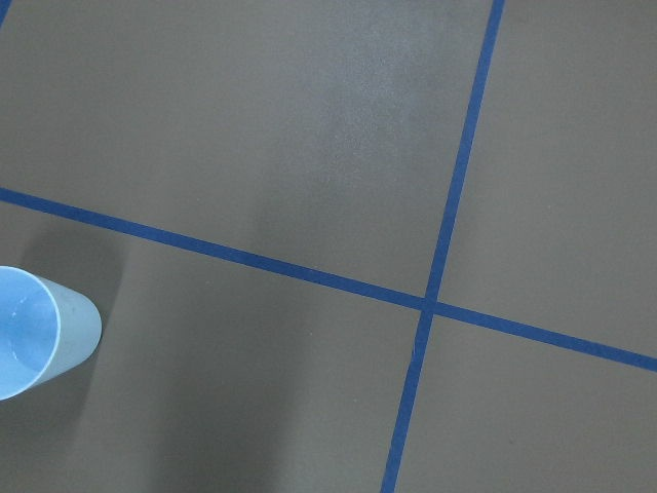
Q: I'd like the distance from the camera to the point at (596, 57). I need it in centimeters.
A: About 41 cm.
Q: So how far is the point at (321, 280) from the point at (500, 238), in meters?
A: About 0.15 m.
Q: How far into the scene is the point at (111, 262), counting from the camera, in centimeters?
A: About 37 cm.
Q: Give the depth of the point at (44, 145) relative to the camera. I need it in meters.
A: About 0.38 m.
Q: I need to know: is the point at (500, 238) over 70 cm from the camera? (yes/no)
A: No.
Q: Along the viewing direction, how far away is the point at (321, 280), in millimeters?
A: About 373 mm.
